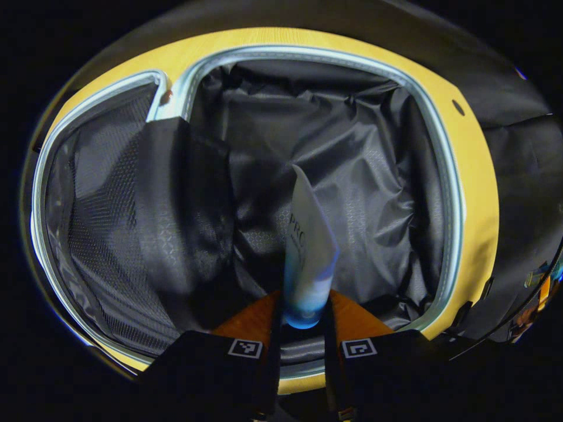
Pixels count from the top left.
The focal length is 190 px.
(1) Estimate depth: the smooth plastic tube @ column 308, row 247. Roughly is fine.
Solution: Looking through the camera, the smooth plastic tube @ column 308, row 247 is about 9 cm away.
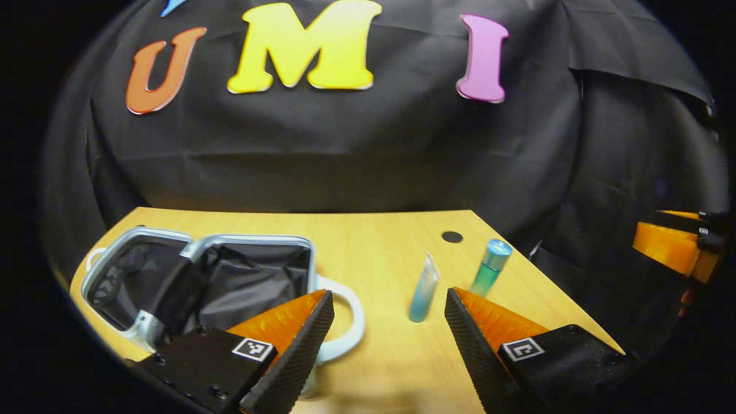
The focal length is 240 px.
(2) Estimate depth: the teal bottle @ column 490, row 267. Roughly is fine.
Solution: Looking through the camera, the teal bottle @ column 490, row 267 is about 26 cm away.
